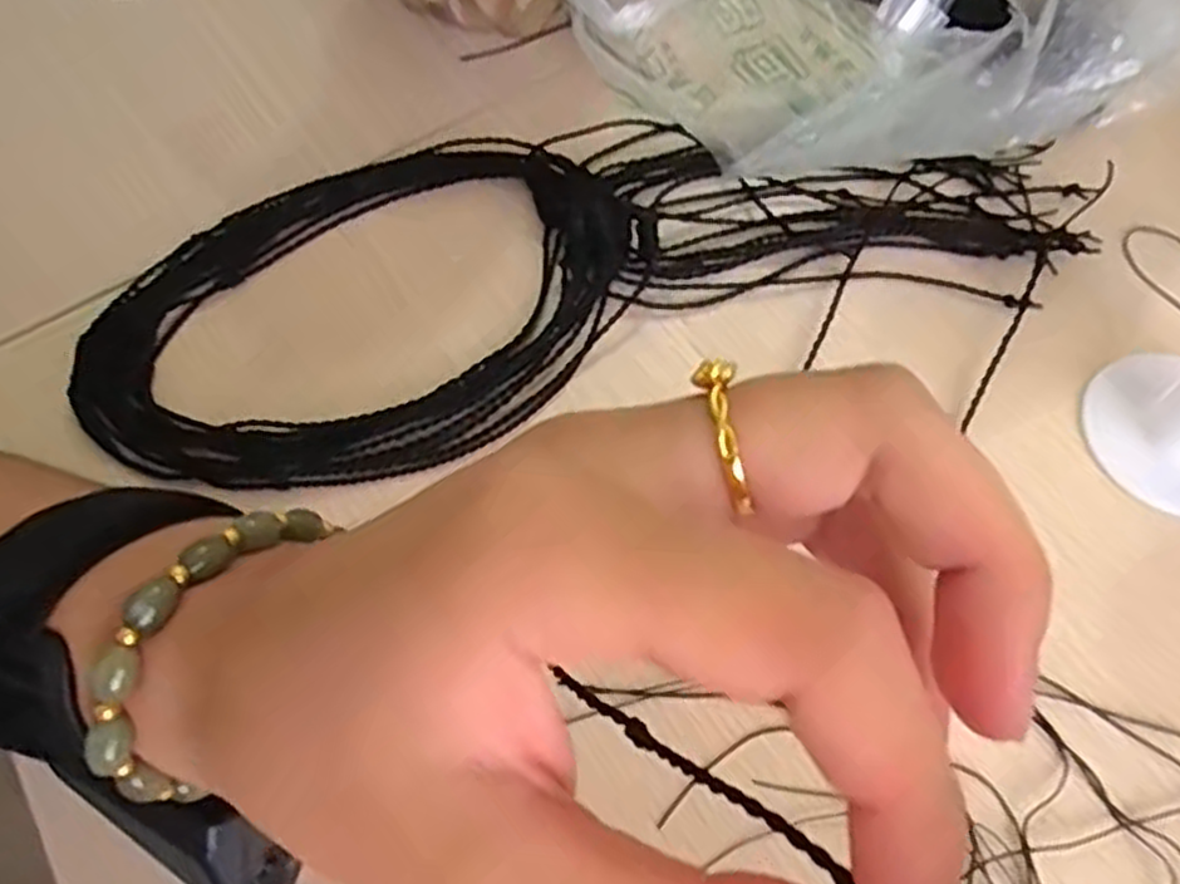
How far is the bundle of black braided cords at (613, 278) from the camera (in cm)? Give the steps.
Opposite edges: (70, 400), (1042, 150)
Physical size ≈ 35.4 cm
Size in pixels = √((1042 − 70)² + (400 − 150)²) = 1004 px
Focal length ≈ 890 px
Depth = focal length × physical size ÷ size in pixels = 890 × 35.4 ÷ 1004 = 31.4 cm
